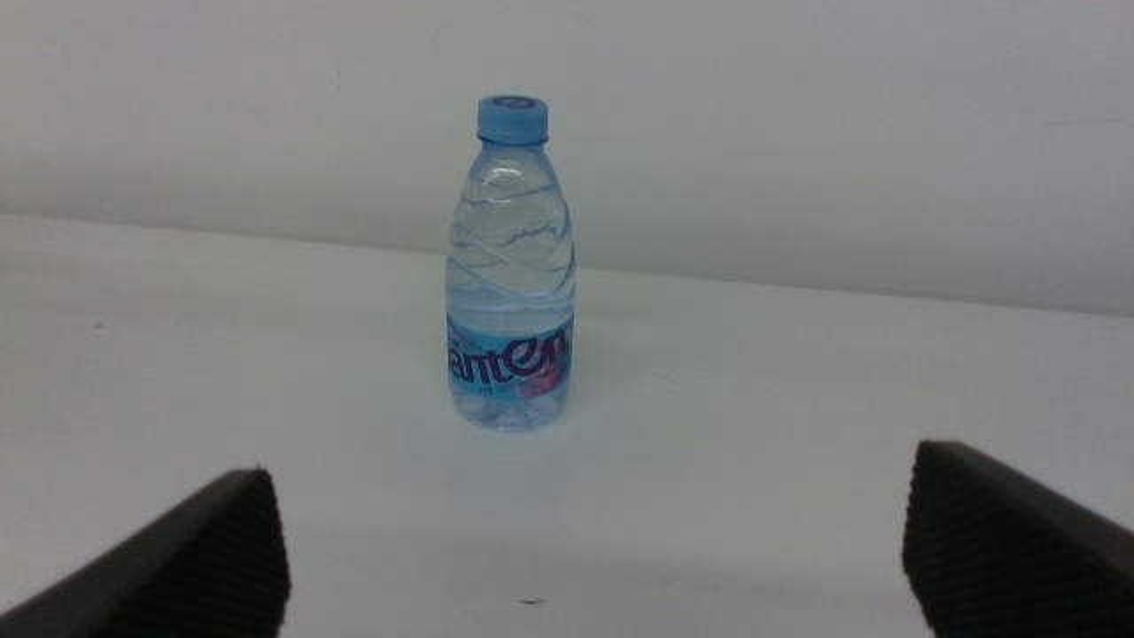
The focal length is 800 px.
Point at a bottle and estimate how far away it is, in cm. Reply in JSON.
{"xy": [509, 268], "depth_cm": 35.8}
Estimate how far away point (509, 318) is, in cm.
36.9
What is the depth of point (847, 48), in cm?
54.8
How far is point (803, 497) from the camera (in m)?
0.38
